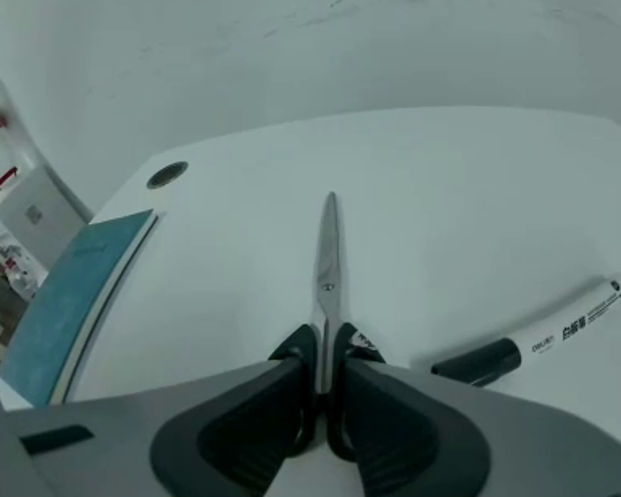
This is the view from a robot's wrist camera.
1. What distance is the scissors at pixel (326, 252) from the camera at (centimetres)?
It's 16.2 centimetres away.
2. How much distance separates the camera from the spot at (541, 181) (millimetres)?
It's roughly 169 millimetres from the lens.
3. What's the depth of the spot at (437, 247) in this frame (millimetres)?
Around 148 millimetres.
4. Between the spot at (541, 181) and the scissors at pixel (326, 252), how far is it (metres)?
Just about 0.215 metres.
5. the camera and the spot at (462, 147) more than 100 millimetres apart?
yes
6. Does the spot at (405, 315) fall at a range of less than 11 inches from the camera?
yes
